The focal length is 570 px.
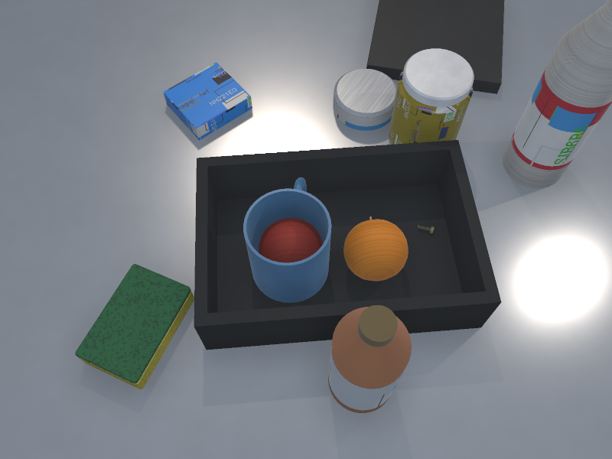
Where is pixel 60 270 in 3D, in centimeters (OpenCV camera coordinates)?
(-28.5, 4.7, 65.6)

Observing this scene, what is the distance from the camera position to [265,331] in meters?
0.572

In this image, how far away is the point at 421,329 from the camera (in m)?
0.607

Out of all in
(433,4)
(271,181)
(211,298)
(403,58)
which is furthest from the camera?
(433,4)

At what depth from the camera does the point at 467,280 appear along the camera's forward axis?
2.020 feet

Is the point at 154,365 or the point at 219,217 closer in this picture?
the point at 154,365

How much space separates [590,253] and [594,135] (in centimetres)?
18.1

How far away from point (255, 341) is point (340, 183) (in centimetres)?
21.8

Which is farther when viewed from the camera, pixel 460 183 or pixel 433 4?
pixel 433 4

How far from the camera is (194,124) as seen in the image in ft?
2.383

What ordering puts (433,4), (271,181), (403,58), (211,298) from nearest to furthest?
(211,298)
(271,181)
(403,58)
(433,4)

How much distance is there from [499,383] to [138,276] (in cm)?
40.1

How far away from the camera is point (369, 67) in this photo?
78.4 cm

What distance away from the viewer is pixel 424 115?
2.110ft

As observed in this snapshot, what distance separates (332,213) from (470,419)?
0.905 ft

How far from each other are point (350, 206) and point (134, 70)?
37.7 cm

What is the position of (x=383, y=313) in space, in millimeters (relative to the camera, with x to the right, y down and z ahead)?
(61, 66, 443)

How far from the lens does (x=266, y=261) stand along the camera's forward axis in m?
0.549

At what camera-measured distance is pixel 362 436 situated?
0.565 meters

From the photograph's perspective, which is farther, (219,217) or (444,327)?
(219,217)

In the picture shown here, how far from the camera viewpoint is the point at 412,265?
652mm

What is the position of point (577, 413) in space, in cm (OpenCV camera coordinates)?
(27.6, 18.7, 57.4)

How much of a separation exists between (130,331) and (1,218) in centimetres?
24.6
